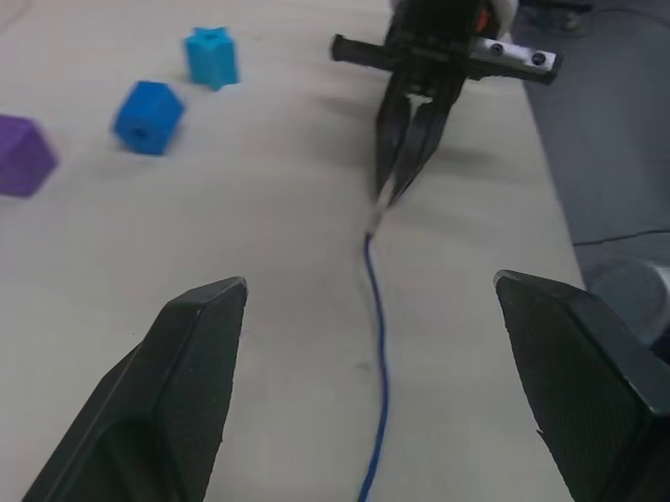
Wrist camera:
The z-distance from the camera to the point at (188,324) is 70 mm.
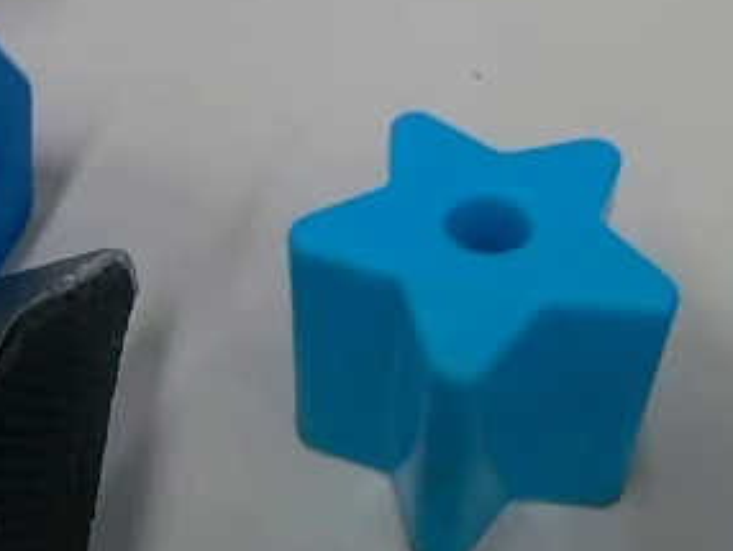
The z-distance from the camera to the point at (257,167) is 140 mm.
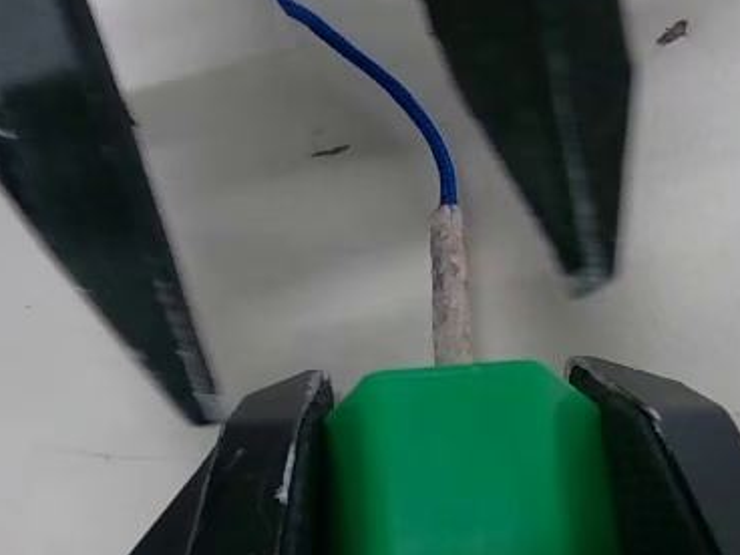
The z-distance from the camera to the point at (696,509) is 62 mm.
